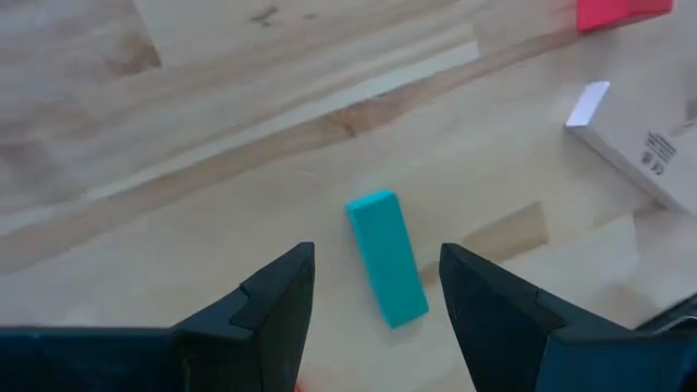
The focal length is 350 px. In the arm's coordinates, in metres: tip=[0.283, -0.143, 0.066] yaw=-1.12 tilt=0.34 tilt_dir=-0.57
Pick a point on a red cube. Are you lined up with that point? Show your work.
Red cube: pixel (618, 15)
Where the gripper would land: (326, 209)
Gap right in the image ≈ 0.151 m
Gap up in the image ≈ 0.100 m
Image right, in the arm's axes = (cos(yaw), sin(yaw)) = (cos(-1.12), sin(-1.12)) = (0.436, -0.900)
Image up, in the arm's axes = (-sin(yaw), cos(yaw)) = (0.900, 0.436)
Move = gap right · image right + gap up · image up = 0.151 · (0.436, -0.900) + 0.100 · (0.900, 0.436) = (0.156, -0.092) m
New position = tip + move = (0.283, -0.143) + (0.156, -0.092) = (0.439, -0.235) m
Distance to move = √(0.156² + (-0.092)²) = 0.181 m
Lined up (within 0.02 m)? 0.181 ≥ 0.02, so no
